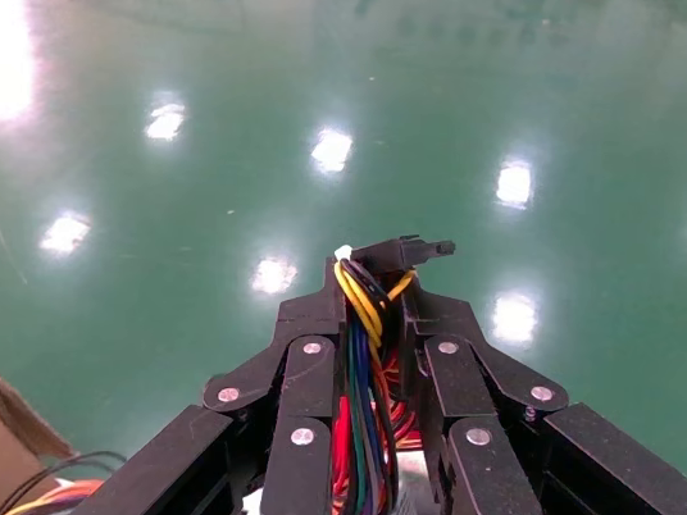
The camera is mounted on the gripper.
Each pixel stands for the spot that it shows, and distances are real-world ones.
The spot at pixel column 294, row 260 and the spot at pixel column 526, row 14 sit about 2.4 meters from each other.
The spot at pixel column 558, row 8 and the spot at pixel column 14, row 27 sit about 2.9 meters from each other.
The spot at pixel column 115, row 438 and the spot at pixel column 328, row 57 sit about 2.0 meters from each other.
